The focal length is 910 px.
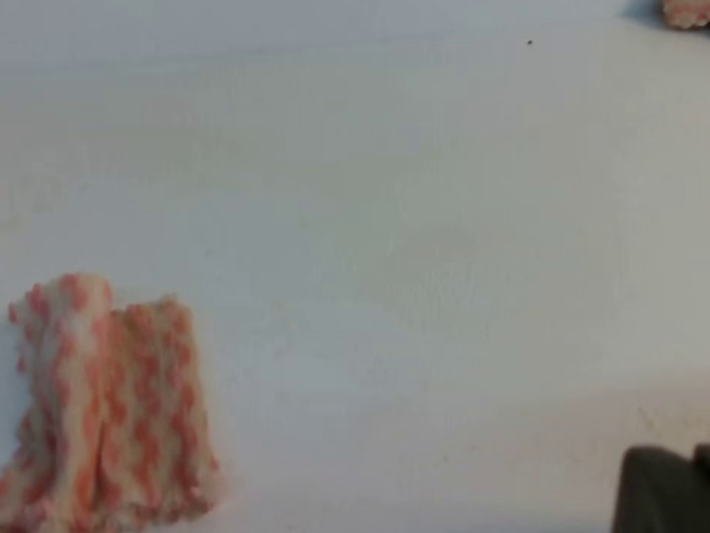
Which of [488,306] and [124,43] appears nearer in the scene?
[488,306]

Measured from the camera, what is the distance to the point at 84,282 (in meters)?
0.353

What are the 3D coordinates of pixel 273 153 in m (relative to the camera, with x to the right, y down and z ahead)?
(-0.044, -0.061, 0.490)

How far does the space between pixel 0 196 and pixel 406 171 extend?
0.205 m

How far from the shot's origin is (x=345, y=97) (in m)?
0.546

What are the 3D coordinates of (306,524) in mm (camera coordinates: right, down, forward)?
(-16, 85, 302)

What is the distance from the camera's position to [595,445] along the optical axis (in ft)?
1.110

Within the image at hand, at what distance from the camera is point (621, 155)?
1.661ft

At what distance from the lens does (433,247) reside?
0.430 m

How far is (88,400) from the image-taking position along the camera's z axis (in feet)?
1.060

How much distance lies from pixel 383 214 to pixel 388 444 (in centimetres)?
14.8

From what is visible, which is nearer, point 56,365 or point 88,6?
point 56,365

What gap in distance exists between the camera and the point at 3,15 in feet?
1.717

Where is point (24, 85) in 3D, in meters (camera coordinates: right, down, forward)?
(-0.196, -0.108, 0.536)

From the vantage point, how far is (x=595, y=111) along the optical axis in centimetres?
54.6

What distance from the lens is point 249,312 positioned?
0.385 metres

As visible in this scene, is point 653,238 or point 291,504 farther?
point 653,238

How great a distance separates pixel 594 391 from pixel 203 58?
0.339 meters

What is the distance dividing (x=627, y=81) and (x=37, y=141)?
0.355m

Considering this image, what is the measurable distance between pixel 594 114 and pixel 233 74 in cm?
21.7

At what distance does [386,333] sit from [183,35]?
27.9cm
